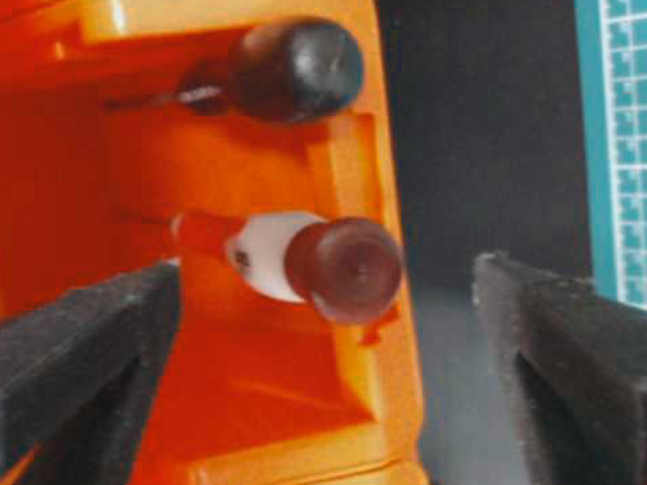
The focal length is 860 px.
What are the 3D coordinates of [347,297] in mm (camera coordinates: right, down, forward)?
(4, 10, 151)

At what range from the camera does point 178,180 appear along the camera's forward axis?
0.286 m

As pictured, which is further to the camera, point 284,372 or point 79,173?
point 79,173

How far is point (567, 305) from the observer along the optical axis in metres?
0.114

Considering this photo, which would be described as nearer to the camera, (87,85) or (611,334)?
(611,334)

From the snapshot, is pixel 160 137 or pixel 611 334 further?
pixel 160 137

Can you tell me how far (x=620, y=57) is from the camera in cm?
29.4

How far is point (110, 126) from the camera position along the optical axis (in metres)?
0.308

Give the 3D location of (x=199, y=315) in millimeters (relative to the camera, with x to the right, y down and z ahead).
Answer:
(-42, 25, 292)

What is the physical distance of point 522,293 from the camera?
0.124 metres

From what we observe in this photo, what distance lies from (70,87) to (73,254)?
59 mm

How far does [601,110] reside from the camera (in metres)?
0.303

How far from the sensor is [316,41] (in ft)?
0.479

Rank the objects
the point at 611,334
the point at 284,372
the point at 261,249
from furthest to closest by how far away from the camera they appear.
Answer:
the point at 284,372 → the point at 261,249 → the point at 611,334

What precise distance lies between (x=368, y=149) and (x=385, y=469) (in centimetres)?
7.0

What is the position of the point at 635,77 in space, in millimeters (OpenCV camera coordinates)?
(107, -56, 291)

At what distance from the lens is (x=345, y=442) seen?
18.6 cm

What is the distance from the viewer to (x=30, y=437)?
9.3cm

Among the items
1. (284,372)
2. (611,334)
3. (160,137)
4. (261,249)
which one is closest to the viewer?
(611,334)

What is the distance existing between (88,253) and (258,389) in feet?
0.383

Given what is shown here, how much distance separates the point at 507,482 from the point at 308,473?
8.36 inches

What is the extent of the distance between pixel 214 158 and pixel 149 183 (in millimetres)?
36

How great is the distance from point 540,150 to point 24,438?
0.877ft
